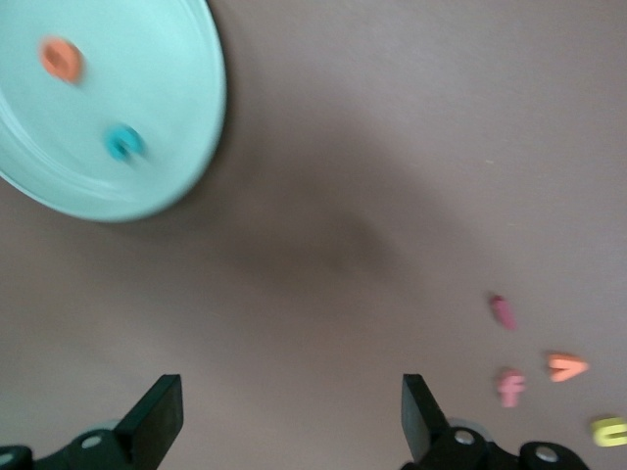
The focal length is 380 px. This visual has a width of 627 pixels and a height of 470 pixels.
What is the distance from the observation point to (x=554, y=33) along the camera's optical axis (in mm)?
226

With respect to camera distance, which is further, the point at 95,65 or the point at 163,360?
the point at 163,360

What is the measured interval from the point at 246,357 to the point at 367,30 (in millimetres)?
273

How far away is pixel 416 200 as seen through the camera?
10.64 inches

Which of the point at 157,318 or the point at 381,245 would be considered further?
the point at 157,318

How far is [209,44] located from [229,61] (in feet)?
0.062

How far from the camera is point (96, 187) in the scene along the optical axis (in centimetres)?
28.2

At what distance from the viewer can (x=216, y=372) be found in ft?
1.135

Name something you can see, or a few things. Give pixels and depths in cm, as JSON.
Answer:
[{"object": "green plate", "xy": [148, 148], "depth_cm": 27.1}]

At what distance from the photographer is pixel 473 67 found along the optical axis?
0.237 m

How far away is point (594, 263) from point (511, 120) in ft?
0.406

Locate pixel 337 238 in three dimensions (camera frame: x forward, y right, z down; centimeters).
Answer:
(28.7, 1.6, -0.1)

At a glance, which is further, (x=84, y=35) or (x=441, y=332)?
(x=441, y=332)

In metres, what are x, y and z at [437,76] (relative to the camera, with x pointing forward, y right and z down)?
(0.241, 0.077, -0.104)

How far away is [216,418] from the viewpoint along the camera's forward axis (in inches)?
14.44

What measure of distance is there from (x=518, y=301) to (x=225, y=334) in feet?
0.787

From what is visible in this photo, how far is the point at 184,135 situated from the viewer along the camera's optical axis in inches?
10.39

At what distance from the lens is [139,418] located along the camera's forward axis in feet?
0.382
